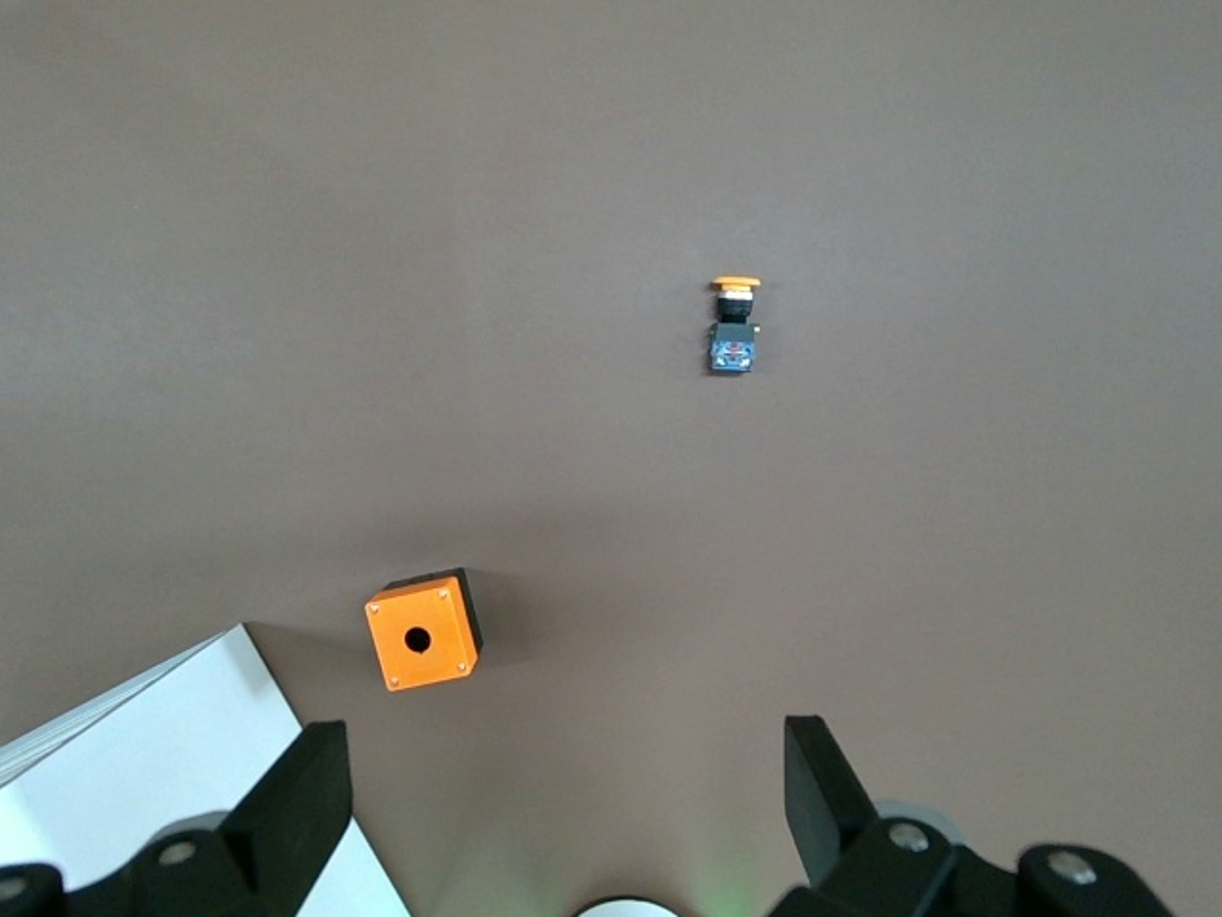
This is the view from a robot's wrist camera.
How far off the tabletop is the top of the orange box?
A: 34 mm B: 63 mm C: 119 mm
B
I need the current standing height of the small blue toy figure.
24 mm
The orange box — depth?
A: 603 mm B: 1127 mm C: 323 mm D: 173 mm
A
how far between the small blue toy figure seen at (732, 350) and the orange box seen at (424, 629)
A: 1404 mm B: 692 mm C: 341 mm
C
